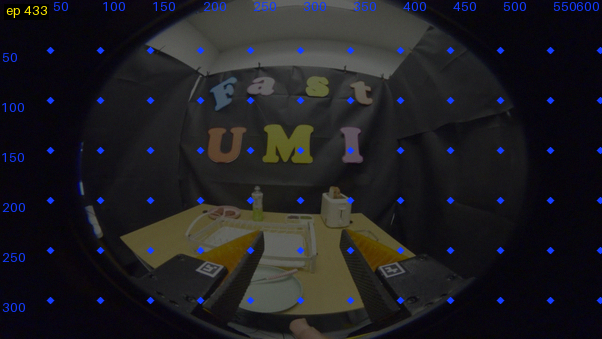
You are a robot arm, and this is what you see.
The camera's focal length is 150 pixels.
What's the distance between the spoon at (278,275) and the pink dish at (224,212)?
0.671 meters

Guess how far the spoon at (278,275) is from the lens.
0.302 meters

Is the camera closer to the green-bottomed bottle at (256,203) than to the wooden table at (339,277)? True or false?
False

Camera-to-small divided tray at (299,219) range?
0.837 meters

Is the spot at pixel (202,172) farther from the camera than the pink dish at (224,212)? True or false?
True

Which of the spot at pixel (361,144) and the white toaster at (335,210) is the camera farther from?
The spot at pixel (361,144)

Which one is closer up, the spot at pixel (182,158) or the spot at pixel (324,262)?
The spot at pixel (324,262)

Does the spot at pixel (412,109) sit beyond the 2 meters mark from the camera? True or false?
False

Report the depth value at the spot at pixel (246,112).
1.014 meters

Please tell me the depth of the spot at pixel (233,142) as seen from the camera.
1.008 meters

